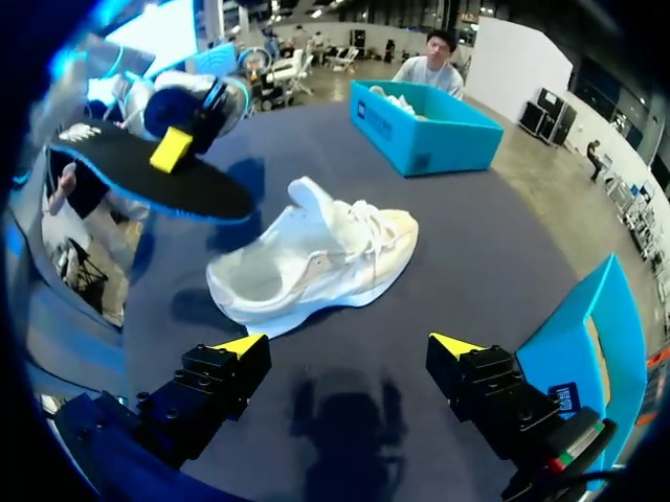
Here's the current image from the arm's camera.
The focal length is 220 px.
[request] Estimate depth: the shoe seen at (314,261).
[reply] 20.0 centimetres.
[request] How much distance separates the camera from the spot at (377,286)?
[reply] 28.2 centimetres.
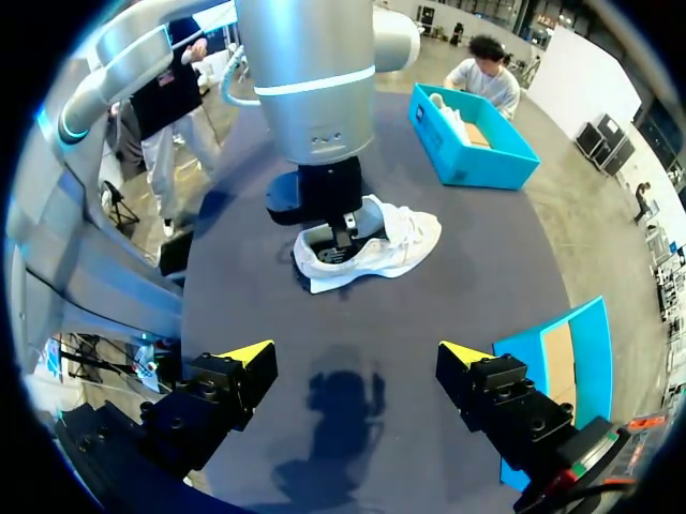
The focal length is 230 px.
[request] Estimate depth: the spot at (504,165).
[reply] 46.6 centimetres.
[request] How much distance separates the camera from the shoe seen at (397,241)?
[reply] 35.5 centimetres.
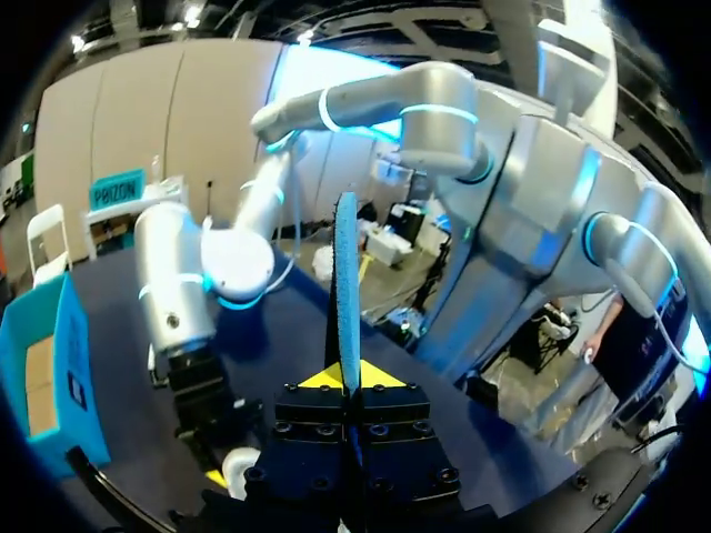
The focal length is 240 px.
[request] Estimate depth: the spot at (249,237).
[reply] 30.5 centimetres.
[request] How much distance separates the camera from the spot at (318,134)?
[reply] 203.4 centimetres.
